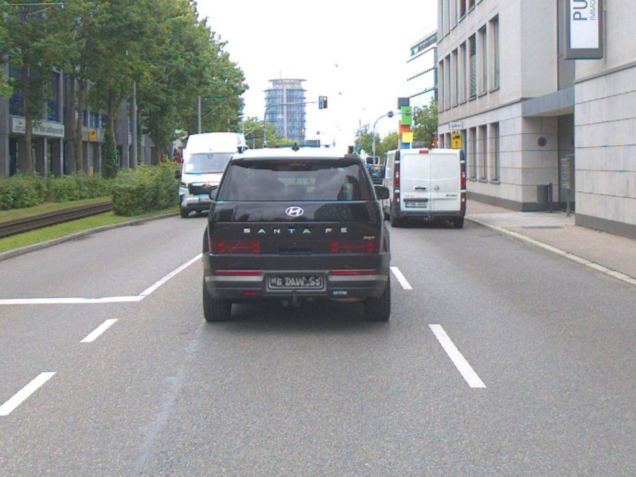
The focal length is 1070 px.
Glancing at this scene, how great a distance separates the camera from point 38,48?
1712 inches

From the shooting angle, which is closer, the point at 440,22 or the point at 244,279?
the point at 244,279

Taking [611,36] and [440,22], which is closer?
[611,36]

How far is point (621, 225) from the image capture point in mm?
22064

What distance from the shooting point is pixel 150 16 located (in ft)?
184

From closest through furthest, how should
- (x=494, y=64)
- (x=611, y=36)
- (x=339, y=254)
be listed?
(x=339, y=254) < (x=611, y=36) < (x=494, y=64)

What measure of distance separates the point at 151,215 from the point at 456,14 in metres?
19.9

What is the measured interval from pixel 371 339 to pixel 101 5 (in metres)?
43.1

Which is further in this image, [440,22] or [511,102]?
[440,22]

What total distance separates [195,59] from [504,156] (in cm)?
4206

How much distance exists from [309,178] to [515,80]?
2488 cm

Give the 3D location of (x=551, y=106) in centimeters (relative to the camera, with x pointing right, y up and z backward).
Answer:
(621, 333, -2815)

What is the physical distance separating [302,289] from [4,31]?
32.7 metres

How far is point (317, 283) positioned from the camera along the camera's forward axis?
9676mm

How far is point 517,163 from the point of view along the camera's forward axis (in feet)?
110

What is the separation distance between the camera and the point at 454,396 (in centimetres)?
738

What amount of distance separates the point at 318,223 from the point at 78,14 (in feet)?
119

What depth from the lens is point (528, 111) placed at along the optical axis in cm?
3149

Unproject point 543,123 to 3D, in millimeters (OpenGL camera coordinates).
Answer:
(6904, 3352, -32439)

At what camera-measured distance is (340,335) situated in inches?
393

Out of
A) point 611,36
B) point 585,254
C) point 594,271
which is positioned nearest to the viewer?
point 594,271

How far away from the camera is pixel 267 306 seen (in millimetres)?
10405

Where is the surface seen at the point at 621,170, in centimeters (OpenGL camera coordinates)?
(625, 134, -2197)
